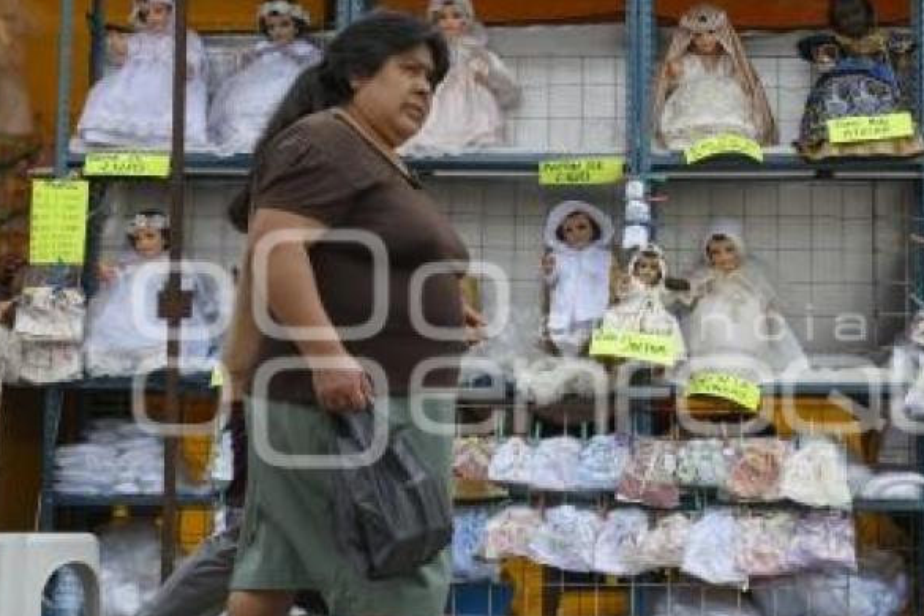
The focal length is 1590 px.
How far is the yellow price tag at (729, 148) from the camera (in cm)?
530.5
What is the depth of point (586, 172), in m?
5.375
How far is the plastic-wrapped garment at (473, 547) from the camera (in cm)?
521.1
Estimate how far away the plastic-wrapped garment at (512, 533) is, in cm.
509.8
